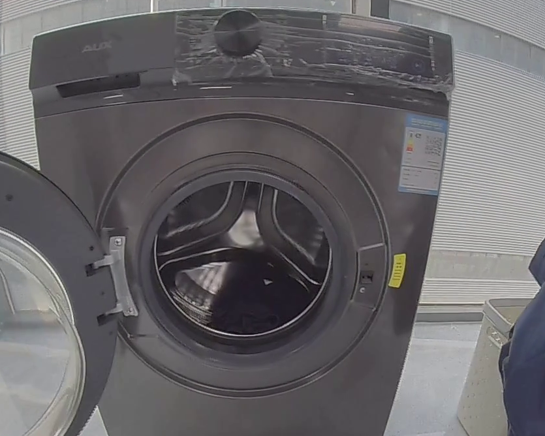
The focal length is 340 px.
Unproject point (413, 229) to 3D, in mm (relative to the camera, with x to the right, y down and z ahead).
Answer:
(211, 10, 497)

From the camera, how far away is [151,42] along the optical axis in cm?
42.5

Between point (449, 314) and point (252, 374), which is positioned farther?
point (449, 314)

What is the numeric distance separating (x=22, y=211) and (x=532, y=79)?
5.789 ft

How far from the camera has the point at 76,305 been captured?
407mm

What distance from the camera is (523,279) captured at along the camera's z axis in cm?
145.6

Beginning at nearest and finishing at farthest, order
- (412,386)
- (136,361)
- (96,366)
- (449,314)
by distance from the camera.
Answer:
(96,366) → (136,361) → (412,386) → (449,314)

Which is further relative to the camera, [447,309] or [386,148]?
[447,309]

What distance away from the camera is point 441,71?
0.446 m

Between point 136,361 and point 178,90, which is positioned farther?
point 136,361

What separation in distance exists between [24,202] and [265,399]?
488mm

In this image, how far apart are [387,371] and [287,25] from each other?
56.4 centimetres

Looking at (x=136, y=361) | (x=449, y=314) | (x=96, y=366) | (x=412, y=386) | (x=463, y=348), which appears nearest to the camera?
(x=96, y=366)

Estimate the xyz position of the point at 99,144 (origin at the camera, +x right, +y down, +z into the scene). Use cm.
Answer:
(-23.5, -11.1, 45.2)

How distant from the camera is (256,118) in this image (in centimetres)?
45.9

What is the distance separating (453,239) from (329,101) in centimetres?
118.1

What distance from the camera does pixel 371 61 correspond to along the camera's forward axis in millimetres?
441

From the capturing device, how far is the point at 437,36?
1.462ft

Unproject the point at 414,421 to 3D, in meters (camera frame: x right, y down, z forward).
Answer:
(0.391, 0.524, 0.752)

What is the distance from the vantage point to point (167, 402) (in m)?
0.536

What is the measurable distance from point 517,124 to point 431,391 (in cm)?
117.3

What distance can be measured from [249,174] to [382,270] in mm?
246

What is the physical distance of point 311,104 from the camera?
454mm
